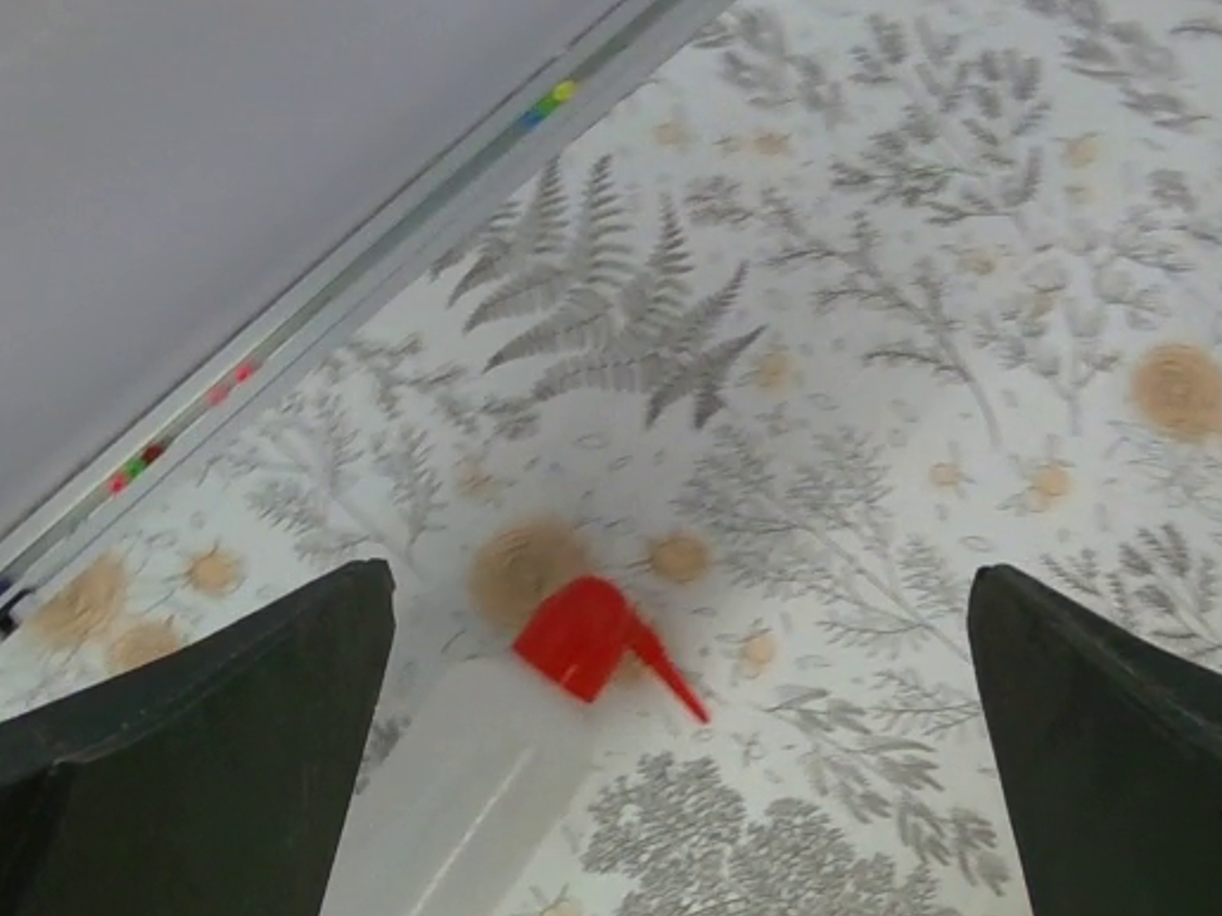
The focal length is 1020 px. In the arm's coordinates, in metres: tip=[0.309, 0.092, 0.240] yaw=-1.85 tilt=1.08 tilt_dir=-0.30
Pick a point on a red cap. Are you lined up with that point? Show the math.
Red cap: pixel (584, 627)
Where the gripper would land if lowered straight down: (667, 633)
Gap right in the picture: about -0.027 m
Gap up in the picture: about 0.001 m
Picture right, in the arm's axes = (cos(yaw), sin(yaw)) = (cos(-1.85), sin(-1.85)) = (-0.276, -0.961)
Picture up, in the arm's axes = (-sin(yaw), cos(yaw)) = (0.961, -0.276)
Move = gap right * picture right + gap up * picture up = -0.027 * (-0.276, -0.961) + 0.001 * (0.961, -0.276) = (0.008, 0.026) m
New position = tip + move = (0.309, 0.092) + (0.008, 0.026) = (0.317, 0.118) m
Distance to move = sqrt(0.008^2 + 0.026^2) = 0.027 m
Lined up (within 0.02 m)? 0.027 >= 0.02, so no
